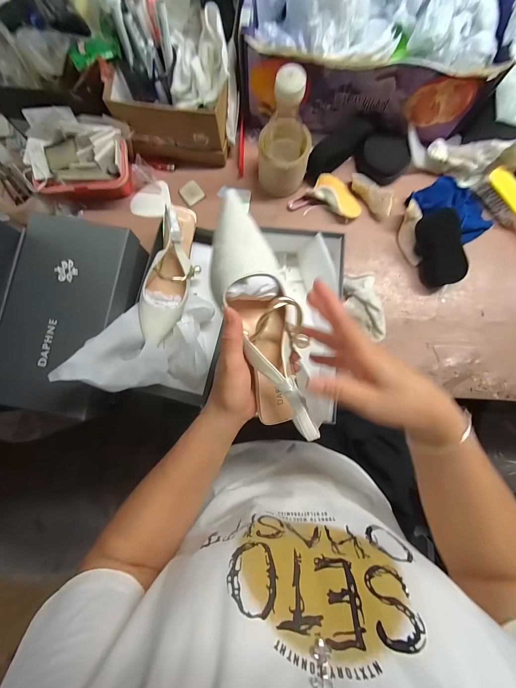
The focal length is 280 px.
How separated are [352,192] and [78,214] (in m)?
0.522

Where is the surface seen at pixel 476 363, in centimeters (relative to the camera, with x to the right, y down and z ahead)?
(38.9, 3.4, 49.5)

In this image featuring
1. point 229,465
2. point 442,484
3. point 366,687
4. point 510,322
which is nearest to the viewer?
point 366,687

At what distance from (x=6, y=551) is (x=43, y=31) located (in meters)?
1.679

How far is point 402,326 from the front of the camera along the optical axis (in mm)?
508

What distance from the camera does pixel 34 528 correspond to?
1149 millimetres

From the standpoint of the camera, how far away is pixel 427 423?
0.779ft

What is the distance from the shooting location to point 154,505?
286 mm

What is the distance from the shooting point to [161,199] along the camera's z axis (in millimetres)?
534

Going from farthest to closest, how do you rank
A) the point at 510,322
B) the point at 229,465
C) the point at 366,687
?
1. the point at 510,322
2. the point at 229,465
3. the point at 366,687

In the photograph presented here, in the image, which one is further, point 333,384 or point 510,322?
point 510,322

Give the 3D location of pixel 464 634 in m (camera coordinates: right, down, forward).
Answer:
(0.136, 0.191, 0.183)

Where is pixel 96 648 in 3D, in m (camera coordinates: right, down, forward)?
(-0.110, 0.208, 0.190)

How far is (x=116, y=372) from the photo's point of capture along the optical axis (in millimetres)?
370

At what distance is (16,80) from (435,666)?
84.4 centimetres

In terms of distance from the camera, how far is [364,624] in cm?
18.4

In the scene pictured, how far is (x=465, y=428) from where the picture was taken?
0.803 ft

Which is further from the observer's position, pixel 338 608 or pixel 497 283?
pixel 497 283

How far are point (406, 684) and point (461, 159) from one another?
2.221 feet

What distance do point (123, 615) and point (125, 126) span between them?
0.656 meters

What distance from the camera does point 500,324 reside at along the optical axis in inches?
19.74

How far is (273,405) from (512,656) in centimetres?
23.8

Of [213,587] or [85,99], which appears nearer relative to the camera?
[213,587]
